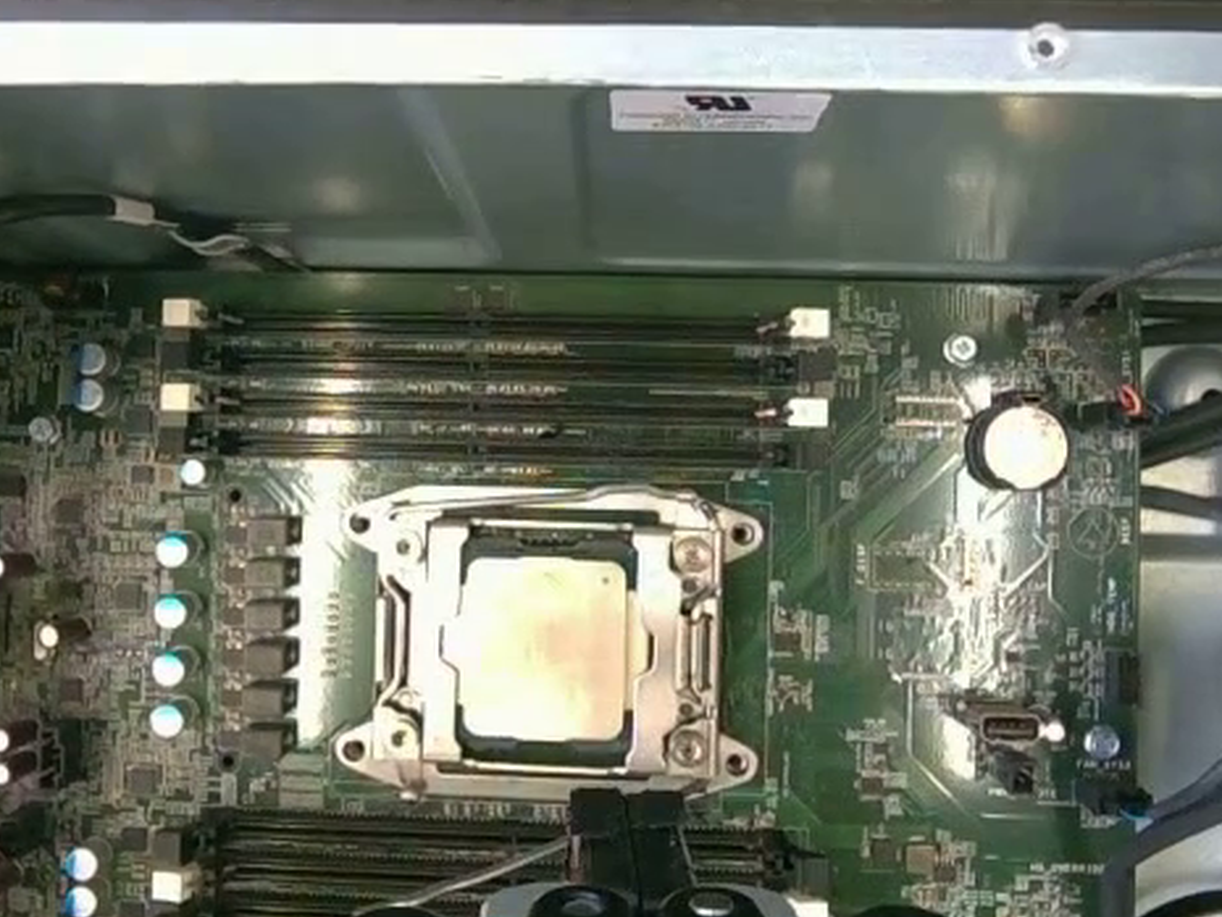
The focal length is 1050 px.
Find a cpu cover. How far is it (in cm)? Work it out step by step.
Pixel: (702, 642)
Endpoints: (546, 490), (546, 800)
Size in pixels = 800 - 490 = 310 px
True size ≈ 7.5 cm
Depth = focal length × true size / size in pixels = 1050 × 7.5 / 310 = 25.4 cm
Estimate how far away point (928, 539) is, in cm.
25.3
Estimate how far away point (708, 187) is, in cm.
18.7
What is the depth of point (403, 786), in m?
0.26
